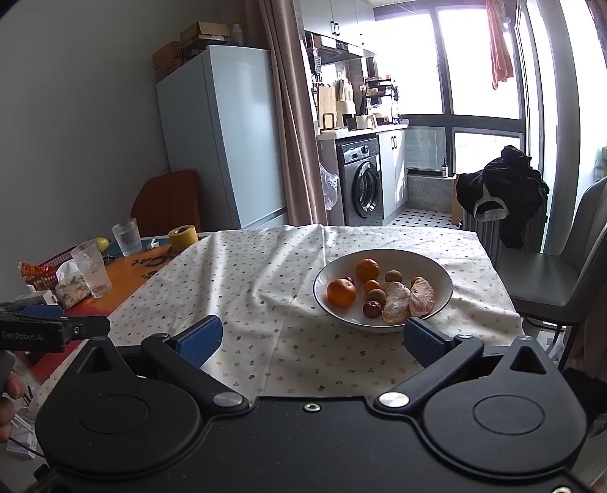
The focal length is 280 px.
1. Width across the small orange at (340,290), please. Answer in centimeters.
4.2 centimeters
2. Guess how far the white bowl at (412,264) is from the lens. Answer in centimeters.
45.7 centimeters
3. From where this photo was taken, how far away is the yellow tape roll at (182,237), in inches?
27.7 inches
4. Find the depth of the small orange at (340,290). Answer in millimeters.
399 millimeters
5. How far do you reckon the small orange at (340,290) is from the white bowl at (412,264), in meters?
0.145 meters
